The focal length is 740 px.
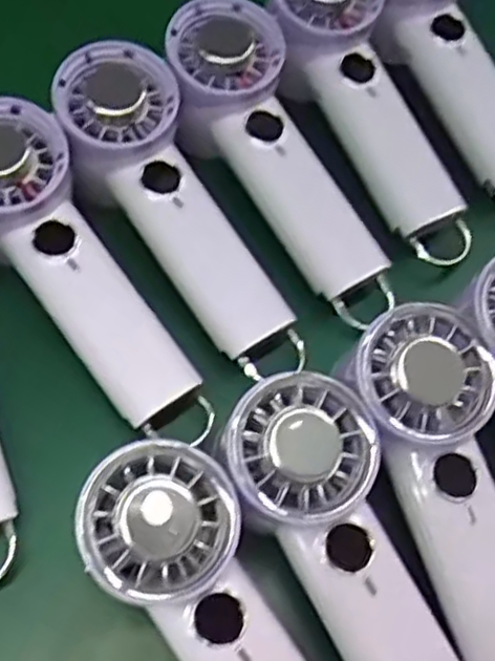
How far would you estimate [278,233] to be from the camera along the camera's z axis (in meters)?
0.400

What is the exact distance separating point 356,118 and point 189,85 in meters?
0.095

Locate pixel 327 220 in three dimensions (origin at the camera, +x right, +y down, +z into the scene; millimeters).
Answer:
(42, -57, 394)

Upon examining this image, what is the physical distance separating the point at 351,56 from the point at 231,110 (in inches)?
3.35

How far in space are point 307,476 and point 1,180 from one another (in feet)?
0.653

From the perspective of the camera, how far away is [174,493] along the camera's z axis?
27.8 cm

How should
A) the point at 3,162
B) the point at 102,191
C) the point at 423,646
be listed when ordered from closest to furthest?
the point at 423,646
the point at 3,162
the point at 102,191

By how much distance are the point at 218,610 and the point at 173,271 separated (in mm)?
172

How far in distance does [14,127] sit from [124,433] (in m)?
0.159

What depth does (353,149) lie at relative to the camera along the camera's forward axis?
1.380 ft

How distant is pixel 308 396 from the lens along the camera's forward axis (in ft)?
1.006

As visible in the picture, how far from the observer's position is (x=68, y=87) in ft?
1.235

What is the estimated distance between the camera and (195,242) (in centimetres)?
37.7

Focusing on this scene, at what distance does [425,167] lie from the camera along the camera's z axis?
0.410 meters

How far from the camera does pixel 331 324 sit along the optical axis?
387 millimetres

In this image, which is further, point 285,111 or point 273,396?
point 285,111

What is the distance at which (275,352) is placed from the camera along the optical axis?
14.40 inches

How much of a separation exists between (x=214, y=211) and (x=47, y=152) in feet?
0.285

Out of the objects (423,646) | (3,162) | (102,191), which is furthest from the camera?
(102,191)

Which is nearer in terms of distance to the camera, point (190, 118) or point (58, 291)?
point (58, 291)

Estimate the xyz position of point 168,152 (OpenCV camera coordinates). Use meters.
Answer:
(-0.041, -0.091, 0.383)

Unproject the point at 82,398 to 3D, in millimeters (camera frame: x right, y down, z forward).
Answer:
(-79, 32, 345)

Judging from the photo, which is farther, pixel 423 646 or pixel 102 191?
pixel 102 191
